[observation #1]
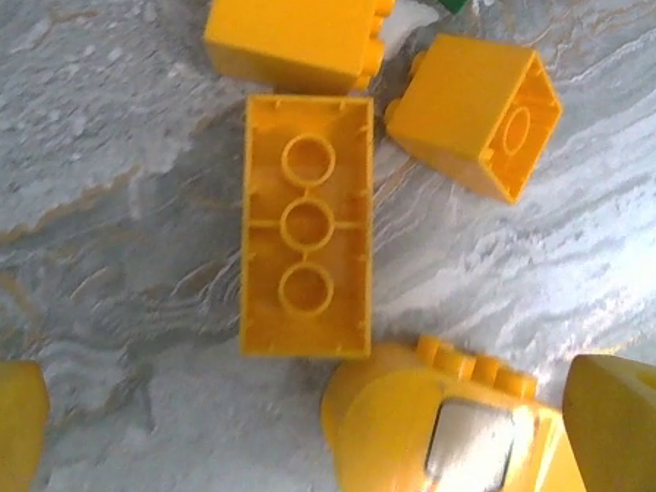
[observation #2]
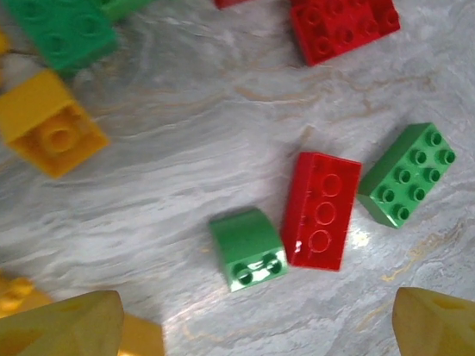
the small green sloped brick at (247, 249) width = 33 mm
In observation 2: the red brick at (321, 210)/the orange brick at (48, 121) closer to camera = the orange brick
